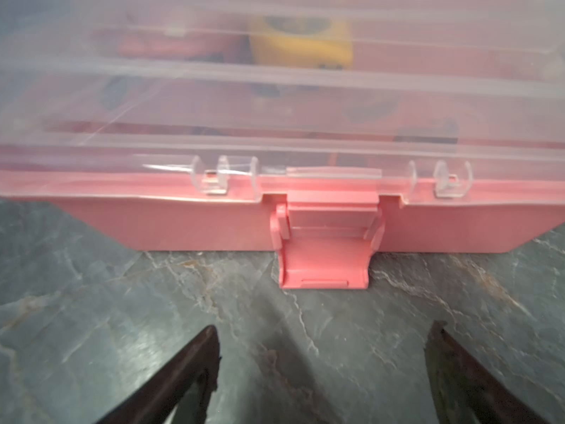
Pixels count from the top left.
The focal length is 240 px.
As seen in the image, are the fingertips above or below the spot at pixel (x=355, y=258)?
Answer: Below.
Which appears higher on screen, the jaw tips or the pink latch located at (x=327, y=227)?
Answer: The pink latch located at (x=327, y=227).
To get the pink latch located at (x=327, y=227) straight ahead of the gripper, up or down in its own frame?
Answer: Up.
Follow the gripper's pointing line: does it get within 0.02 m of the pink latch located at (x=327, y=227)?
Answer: No.
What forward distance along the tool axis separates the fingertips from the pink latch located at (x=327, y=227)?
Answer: 16 mm.
